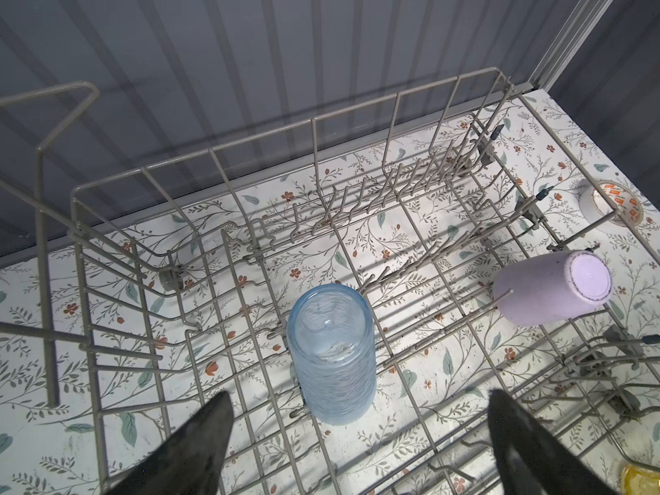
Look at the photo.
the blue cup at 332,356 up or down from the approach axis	Down
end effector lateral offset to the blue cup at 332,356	Left 0.018 meters
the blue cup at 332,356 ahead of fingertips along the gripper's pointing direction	0.082 meters
